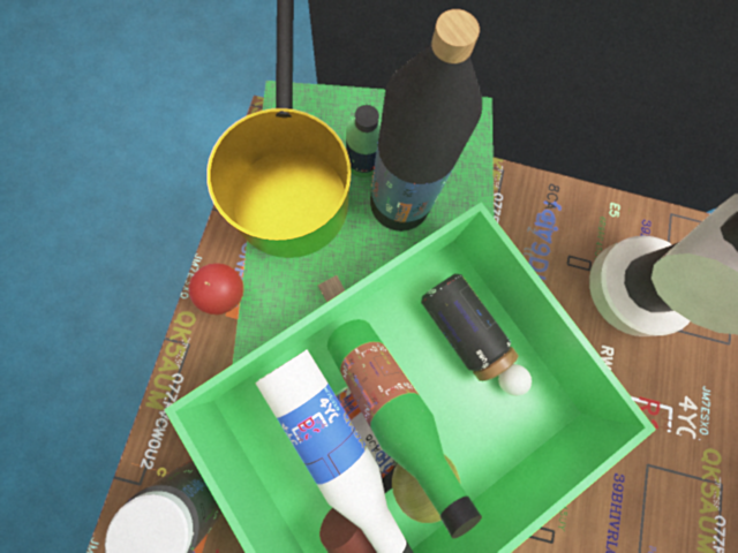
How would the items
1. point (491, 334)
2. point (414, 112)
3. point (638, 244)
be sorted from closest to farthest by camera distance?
point (414, 112) → point (491, 334) → point (638, 244)

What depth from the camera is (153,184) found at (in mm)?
1408

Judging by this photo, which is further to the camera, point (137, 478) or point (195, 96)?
point (195, 96)

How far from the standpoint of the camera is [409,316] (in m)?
0.543

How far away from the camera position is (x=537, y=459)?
0.491 metres

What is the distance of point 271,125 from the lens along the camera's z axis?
1.705 ft

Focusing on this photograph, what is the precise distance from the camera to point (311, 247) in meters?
0.526

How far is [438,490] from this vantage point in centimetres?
33.6

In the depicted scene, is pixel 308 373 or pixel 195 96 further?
pixel 195 96

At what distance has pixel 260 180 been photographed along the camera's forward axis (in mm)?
571

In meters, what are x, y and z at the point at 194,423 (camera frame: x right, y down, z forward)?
(-0.182, 0.154, 0.416)

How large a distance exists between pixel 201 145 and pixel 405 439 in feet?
4.618

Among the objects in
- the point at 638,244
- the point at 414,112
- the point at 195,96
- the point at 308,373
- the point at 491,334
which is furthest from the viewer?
the point at 195,96

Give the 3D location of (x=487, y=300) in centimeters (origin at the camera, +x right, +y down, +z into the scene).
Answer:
(16.4, 3.3, 55.3)

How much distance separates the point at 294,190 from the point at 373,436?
0.345 metres

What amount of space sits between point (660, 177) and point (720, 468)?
758mm

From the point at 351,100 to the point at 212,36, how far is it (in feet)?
4.213

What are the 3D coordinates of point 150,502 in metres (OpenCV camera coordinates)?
(-0.199, 0.206, 0.362)

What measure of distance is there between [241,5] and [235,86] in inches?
14.55

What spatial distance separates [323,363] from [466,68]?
0.376m

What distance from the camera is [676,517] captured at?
1.673 feet

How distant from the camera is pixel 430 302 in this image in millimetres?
497

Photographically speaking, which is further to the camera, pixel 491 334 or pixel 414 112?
pixel 491 334
